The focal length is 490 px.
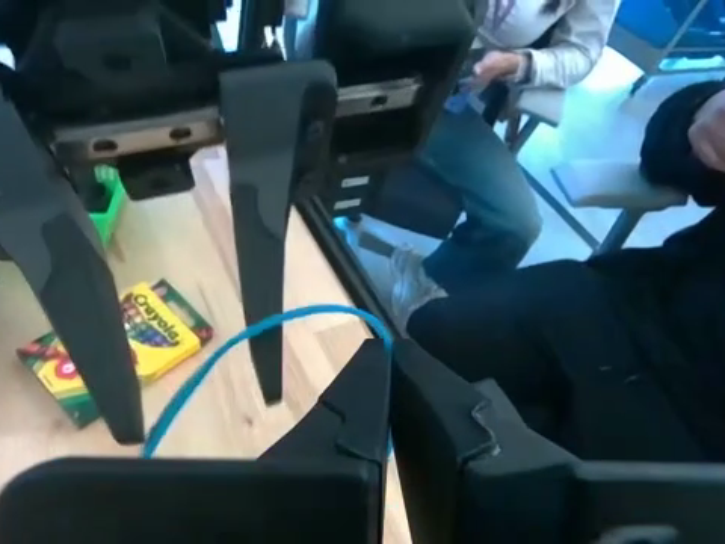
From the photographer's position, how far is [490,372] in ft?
2.447

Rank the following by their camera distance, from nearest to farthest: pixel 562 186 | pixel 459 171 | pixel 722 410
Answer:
pixel 722 410 → pixel 562 186 → pixel 459 171

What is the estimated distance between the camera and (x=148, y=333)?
1.138ft

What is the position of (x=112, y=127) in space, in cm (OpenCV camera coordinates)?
(-6.6, -3.8, 12.5)

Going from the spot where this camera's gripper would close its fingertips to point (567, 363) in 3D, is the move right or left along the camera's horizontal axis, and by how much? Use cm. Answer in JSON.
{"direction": "right", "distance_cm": 28.7}

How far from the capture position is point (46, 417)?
30.1 cm

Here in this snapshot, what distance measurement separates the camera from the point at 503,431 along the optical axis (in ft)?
0.216

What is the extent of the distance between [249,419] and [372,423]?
0.295 metres

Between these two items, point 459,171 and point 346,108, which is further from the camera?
point 459,171

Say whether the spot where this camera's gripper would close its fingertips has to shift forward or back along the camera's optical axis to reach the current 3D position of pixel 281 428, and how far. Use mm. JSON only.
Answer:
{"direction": "forward", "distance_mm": 231}

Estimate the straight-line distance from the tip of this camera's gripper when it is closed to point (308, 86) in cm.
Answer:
6.8

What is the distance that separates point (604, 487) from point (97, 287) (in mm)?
104

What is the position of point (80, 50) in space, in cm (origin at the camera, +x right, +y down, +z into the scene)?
(-6.7, -5.3, 11.3)

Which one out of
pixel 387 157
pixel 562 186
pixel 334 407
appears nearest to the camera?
pixel 334 407

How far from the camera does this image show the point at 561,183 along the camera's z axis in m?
0.802

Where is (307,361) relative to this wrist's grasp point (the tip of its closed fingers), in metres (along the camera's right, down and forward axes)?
(-0.049, 0.051, 0.273)

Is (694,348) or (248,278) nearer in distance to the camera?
(248,278)

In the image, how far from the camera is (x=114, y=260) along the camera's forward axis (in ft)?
1.289

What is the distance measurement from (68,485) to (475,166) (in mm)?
966

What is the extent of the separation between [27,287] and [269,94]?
0.338 metres

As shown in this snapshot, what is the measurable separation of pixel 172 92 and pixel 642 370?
737 mm

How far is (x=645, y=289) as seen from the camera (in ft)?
2.473

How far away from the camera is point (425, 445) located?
75 mm

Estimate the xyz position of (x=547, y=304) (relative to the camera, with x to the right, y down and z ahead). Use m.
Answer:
(0.288, 0.051, 0.776)

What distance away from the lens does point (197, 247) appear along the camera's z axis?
0.427 meters

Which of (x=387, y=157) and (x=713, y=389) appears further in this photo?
(x=713, y=389)

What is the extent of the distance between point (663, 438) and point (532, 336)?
8.14 inches
